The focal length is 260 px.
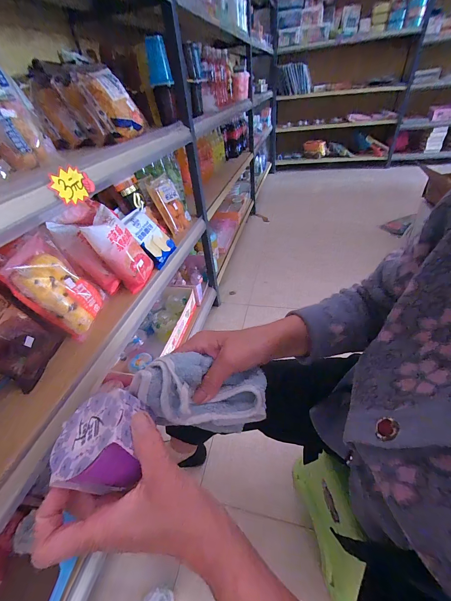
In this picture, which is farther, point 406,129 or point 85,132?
point 406,129

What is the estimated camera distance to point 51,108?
602 millimetres

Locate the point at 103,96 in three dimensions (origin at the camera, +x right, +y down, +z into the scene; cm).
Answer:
(-26.9, -45.0, 57.5)

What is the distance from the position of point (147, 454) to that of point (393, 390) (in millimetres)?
235

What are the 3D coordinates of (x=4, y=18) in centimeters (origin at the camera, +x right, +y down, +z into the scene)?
(-56.5, -72.1, 66.7)

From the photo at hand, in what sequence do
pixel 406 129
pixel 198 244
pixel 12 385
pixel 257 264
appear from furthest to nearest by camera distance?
pixel 406 129 → pixel 257 264 → pixel 198 244 → pixel 12 385

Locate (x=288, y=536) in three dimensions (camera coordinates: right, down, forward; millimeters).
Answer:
(146, 549, 607)

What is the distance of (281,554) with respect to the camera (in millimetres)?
584

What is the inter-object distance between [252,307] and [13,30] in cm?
112.5

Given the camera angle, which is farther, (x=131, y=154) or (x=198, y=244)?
(x=198, y=244)

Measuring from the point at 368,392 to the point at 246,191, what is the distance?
1.85 meters

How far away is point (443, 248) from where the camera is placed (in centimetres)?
21.2

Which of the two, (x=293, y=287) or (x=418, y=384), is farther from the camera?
(x=293, y=287)

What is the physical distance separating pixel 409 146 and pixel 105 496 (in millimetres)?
2950

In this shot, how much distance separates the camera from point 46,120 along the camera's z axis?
61.9cm

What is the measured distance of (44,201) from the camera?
37.6 cm

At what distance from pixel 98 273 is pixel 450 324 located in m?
0.65

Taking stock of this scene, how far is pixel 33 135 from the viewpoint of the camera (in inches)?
18.30

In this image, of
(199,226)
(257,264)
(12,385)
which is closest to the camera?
(12,385)

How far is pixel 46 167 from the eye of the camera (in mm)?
487

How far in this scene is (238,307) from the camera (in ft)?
3.92

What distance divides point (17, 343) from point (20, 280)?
0.12 meters

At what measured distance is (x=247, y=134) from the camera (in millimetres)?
1862
